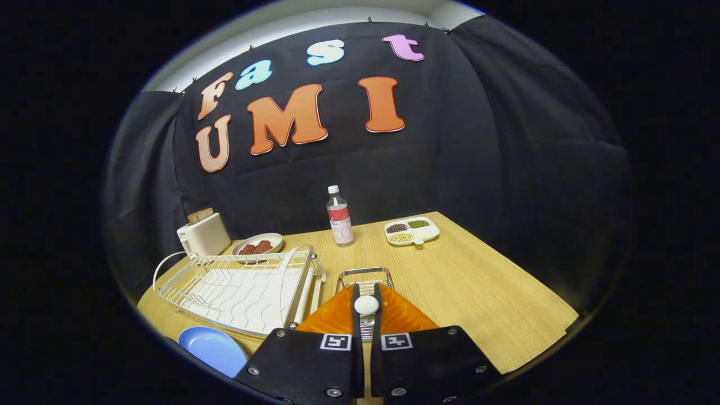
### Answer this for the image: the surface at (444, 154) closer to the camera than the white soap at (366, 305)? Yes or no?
no

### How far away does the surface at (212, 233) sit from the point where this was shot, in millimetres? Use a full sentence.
The estimated depth of the surface at (212, 233) from the camera is 512 millimetres.

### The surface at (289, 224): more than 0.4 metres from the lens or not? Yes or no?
yes

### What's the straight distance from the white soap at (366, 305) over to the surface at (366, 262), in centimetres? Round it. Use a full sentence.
The distance of the white soap at (366, 305) from the surface at (366, 262) is about 33 centimetres.

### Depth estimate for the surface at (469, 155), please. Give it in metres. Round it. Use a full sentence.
The camera is separated from the surface at (469, 155) by 0.63 metres.

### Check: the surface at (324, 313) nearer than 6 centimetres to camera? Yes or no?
no

